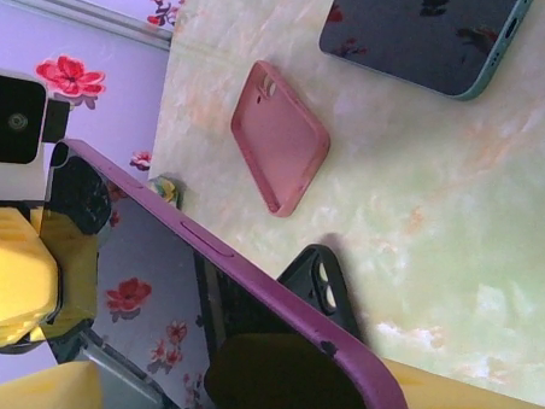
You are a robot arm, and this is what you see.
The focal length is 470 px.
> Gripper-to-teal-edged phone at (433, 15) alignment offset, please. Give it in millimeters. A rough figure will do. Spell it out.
right: one hundred thirteen millimetres, up: fifty-six millimetres
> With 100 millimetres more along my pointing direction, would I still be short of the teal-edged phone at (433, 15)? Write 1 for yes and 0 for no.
1
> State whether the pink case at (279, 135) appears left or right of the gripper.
right
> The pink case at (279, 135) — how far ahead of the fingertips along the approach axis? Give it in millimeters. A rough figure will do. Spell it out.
two hundred ninety-six millimetres
